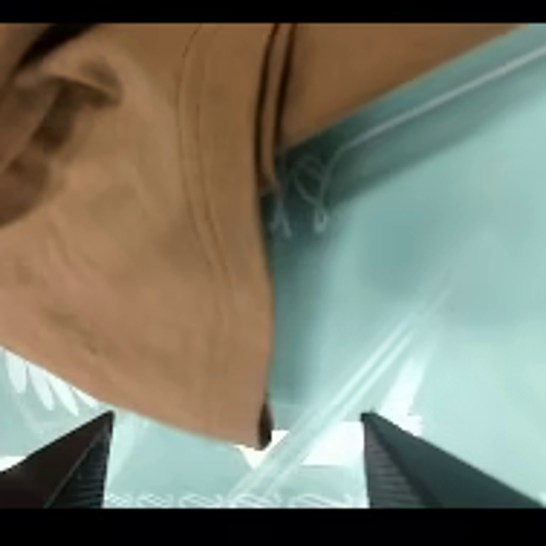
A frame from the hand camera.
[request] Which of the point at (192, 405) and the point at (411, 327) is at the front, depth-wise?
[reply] point at (411, 327)
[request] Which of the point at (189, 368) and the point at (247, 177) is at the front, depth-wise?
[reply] point at (247, 177)
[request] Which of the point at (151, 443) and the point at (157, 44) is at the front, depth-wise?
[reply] point at (157, 44)
